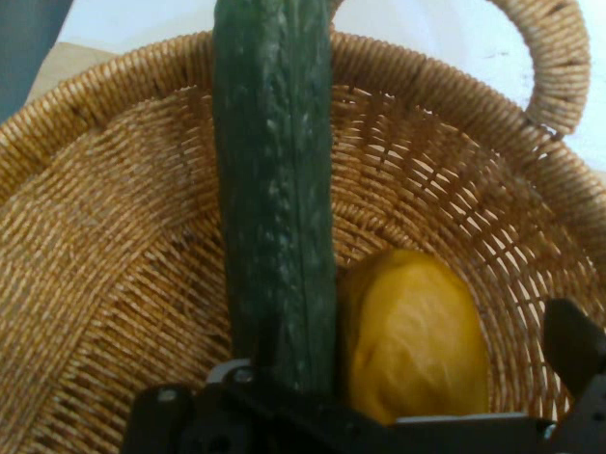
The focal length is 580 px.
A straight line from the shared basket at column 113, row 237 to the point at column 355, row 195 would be 108 mm long.
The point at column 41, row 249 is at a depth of 238 mm.
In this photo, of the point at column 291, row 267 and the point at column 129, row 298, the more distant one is the point at column 129, row 298.
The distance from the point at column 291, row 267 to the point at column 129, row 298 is 106 mm.
